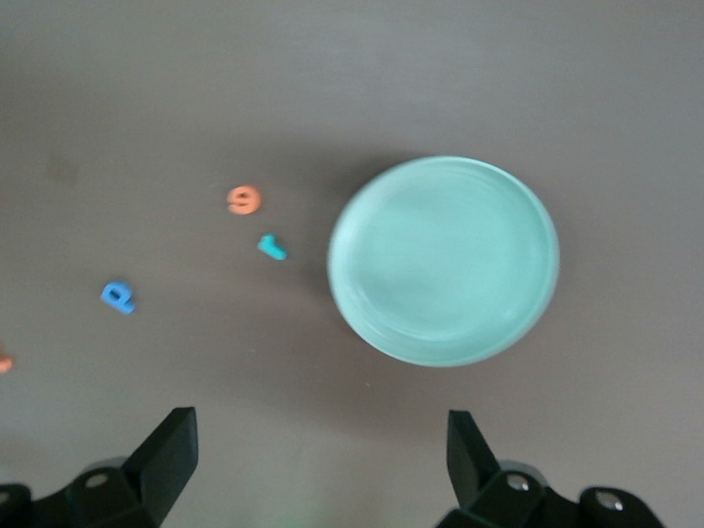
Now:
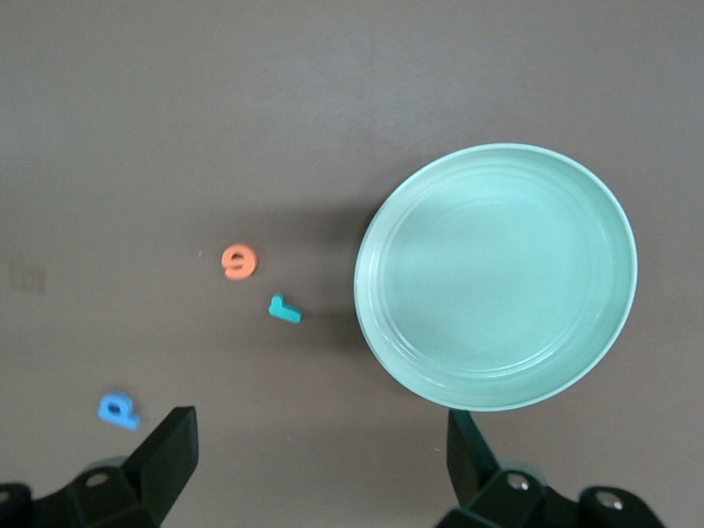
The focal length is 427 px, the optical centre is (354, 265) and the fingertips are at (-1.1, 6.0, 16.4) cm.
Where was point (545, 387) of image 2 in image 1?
[461, 354]
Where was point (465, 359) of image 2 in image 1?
[406, 320]
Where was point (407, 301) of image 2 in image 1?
[372, 265]
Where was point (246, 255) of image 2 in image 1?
[251, 197]
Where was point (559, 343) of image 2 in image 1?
[480, 323]
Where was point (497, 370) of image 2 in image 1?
[429, 333]
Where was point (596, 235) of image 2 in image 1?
[529, 249]
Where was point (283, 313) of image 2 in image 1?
[270, 250]
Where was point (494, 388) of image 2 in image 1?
[422, 347]
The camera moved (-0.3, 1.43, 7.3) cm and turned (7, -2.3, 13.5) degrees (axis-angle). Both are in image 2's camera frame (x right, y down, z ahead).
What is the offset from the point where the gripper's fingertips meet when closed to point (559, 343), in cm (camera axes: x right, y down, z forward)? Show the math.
Same point in image 1: (480, 323)
Lens distortion: small
Corrected for the turn = (480, 323) rotated by (-7, 2.3, -13.5) degrees = (518, 343)
Disparity in x = 518 - 559 = -41 px
Pixels from centre = 518 - 354 = 164 px
Depth = (focal length × move right - pixels from centre × move ahead) / disparity = (427 × (-0.3) - 164 × 7.3) / (-41) = (-128.1 - 1197.2) / (-41) = -1325.3 / (-41) = 32.3 cm
Right of the camera ≈ 15.7 cm
Down from the camera ≈ 6.0 cm
Offset = (right, down, depth) - fingertips = (15.7, 6.0, 32.3) - (-1.1, 6.0, 16.4) = (16.8, 0.0, 15.9) cm
Between the fingers? no
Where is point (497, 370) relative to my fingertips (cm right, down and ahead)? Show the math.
Same point in image 1: (429, 333)
Lens distortion: small
Corrected for the turn = (429, 333) rotated by (-7, 2.3, -13.5) degrees = (469, 366)
Disparity in x = 469 - 497 = -28 px
Pixels from centre = 469 - 354 = 115 px
Depth = (focal length × move right - pixels from centre × move ahead) / disparity = (427 × (-0.3) - 115 × 7.3) / (-28) = (-128.1 - 839.5) / (-28) = -967.6 / (-28) = 34.6 cm
Right of the camera = (x - centre x) × depth / focal length = (497 - 354) × 34.6 / 427 = 11.6 cm
Down from the camera = (y - centre y) × depth / focal length = (370 - 265) × 34.6 / 427 = 8.5 cm
Offset = (right, down, depth) - fingertips = (11.6, 8.5, 34.6) - (-1.1, 6.0, 16.4) = (12.7, 2.5, 18.2) cm
Between the fingers? no
